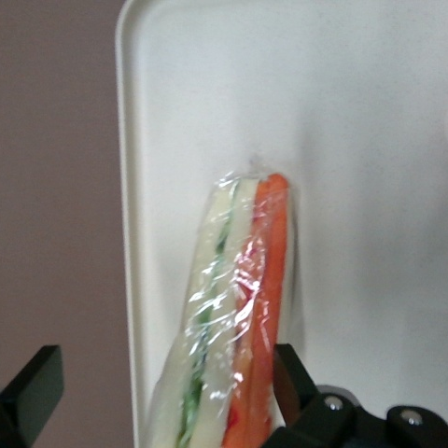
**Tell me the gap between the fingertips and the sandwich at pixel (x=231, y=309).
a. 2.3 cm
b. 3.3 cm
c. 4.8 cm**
b.

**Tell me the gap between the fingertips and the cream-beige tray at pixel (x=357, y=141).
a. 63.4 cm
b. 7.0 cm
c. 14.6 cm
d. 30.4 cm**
c.

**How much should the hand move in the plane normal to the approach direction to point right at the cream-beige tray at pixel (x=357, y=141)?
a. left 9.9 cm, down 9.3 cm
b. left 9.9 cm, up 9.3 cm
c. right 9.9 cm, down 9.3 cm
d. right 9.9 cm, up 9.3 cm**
d.

